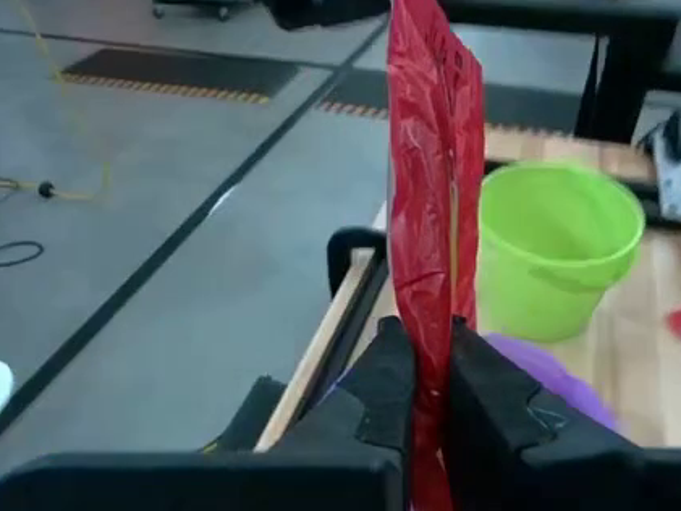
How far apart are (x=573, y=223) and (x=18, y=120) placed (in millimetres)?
3192

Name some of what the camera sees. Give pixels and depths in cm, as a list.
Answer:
- red wrapper (424, 335): 9.1 cm

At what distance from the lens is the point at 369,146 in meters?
2.42

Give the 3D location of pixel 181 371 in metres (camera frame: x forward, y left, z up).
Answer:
(1.562, 0.459, -0.337)

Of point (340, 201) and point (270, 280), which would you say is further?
point (340, 201)

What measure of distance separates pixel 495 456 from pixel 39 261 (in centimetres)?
225.3

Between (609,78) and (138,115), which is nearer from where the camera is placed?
(609,78)

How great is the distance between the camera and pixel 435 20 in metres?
0.10

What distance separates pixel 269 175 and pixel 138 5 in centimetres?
290.0

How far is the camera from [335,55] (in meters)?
3.27

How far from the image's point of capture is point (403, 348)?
0.296 feet

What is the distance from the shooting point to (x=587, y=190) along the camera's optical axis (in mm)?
490

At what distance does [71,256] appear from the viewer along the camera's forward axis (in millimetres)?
2018

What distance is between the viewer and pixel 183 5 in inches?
166.20

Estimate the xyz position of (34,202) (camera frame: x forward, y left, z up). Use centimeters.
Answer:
(230.8, 129.7, 22.5)

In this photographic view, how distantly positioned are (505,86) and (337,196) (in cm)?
125.2

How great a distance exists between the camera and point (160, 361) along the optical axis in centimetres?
159.8

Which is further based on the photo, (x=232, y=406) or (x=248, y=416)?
(x=232, y=406)
